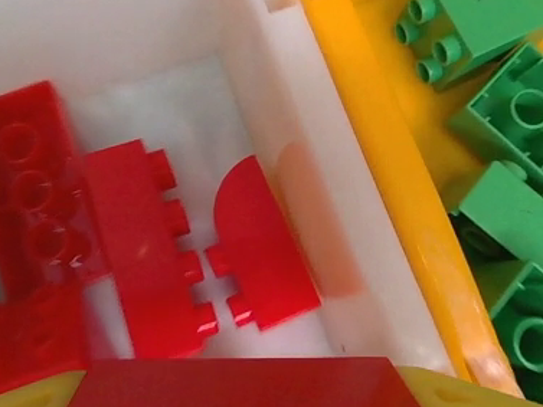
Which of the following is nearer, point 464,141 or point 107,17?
point 107,17

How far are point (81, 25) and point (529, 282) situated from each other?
14.0 centimetres

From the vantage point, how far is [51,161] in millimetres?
165

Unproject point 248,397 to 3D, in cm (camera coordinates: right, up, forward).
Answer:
(-0.3, -2.5, 7.2)

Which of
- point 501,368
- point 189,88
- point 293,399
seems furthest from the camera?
point 189,88

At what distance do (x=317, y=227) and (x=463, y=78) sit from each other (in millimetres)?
89

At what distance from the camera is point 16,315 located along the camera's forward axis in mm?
146

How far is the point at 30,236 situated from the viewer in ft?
0.524

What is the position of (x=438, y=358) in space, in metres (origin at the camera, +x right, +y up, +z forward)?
(0.033, -0.031, 0.113)

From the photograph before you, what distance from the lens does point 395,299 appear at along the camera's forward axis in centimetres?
11.5

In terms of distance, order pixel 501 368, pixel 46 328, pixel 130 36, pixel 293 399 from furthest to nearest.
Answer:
pixel 130 36 → pixel 46 328 → pixel 501 368 → pixel 293 399

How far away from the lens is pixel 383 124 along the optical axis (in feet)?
0.392

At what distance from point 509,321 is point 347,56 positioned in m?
0.085

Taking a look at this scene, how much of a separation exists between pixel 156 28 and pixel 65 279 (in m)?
0.078

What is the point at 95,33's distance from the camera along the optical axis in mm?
154

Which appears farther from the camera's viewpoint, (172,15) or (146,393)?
(172,15)

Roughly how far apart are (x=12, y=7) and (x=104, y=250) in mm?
69

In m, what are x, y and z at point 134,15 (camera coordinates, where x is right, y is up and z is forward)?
(-0.038, 0.052, 0.152)

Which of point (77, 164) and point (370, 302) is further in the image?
point (77, 164)

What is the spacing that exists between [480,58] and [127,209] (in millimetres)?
117

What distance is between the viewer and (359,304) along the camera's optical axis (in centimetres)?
12.8

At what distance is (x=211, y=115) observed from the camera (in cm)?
19.6

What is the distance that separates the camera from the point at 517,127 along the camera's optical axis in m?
0.183
